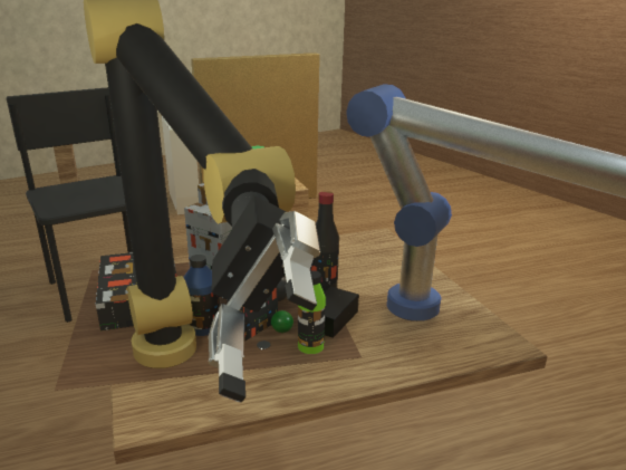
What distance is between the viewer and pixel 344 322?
3.482 ft

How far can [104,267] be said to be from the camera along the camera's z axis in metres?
1.145

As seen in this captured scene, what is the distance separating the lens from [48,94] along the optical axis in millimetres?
2203

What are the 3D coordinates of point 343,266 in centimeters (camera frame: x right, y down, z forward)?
(7.1, 7.6, 131.0)

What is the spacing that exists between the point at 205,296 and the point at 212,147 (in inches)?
15.31

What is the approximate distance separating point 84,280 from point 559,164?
2179 millimetres

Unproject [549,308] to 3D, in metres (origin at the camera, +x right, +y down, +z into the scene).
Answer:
(0.993, 0.313, 2.357)

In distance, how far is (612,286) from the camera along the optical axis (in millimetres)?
2550

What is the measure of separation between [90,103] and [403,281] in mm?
1784

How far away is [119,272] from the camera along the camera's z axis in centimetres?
112.3

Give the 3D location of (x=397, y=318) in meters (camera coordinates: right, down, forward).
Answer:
(0.169, 0.169, 1.100)

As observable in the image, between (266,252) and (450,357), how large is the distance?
1.936 ft

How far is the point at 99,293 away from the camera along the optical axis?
104.4 centimetres

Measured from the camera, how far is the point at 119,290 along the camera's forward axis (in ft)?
3.457

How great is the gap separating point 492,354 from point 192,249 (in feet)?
2.078

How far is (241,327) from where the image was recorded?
0.522 meters

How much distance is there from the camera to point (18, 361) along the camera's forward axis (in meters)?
1.921
